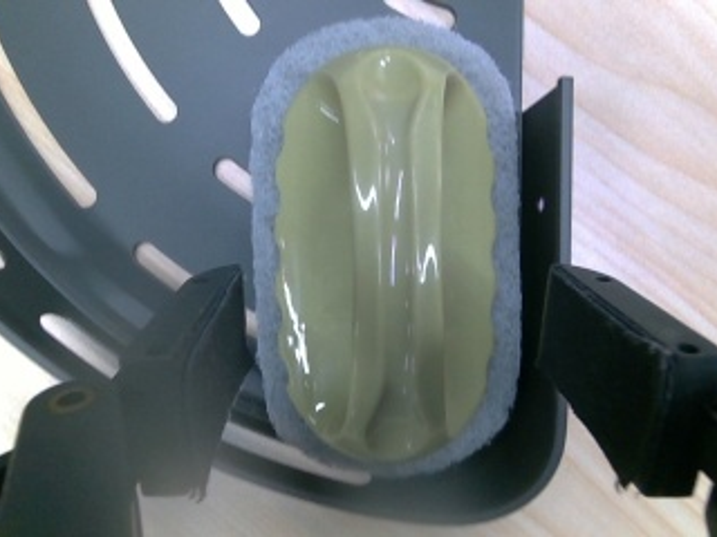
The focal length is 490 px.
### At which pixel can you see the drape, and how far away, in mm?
I'd need a view that shows the drape, and this one doesn't.

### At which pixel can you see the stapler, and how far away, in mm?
I don't see the stapler anywhere in the frame.

### What's the z-distance of pixel (382, 332) from the camera? (in mm)
It's about 133 mm away.

### Point to the tray floor, then give the depth in mm.
(45, 90), 165 mm

